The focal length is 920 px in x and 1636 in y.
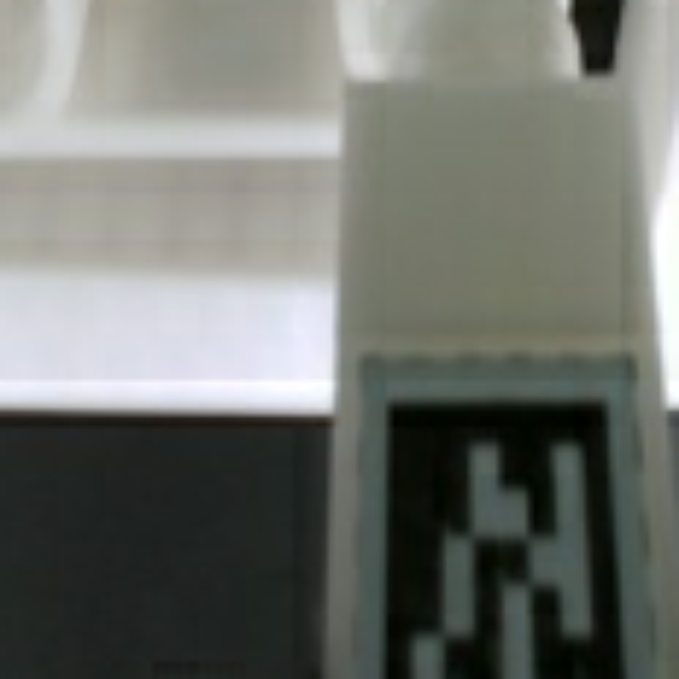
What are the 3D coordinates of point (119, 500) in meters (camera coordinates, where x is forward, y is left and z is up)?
(0.230, 0.052, -0.022)

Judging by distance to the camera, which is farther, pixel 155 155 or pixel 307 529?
pixel 307 529

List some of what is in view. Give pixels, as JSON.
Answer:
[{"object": "leg block", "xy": [512, 336]}]

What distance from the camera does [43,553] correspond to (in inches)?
9.44

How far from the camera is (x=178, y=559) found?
9.48 inches

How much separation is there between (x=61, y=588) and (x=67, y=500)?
0.074ft

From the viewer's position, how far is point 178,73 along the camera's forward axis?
0.15m

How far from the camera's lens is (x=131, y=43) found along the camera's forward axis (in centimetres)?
15.1

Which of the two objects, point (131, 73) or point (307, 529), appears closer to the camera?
point (131, 73)

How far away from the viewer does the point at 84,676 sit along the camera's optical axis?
265 millimetres

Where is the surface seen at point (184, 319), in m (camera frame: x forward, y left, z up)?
(0.160, 0.026, 0.002)

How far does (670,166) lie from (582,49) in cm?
2.9

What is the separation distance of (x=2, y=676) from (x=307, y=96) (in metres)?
0.16

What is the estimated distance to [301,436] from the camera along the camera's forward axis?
0.718 ft

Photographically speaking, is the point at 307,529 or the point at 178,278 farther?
the point at 307,529

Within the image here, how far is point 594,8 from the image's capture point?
162 millimetres

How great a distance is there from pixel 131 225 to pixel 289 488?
0.258ft

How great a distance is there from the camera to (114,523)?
23.4 cm
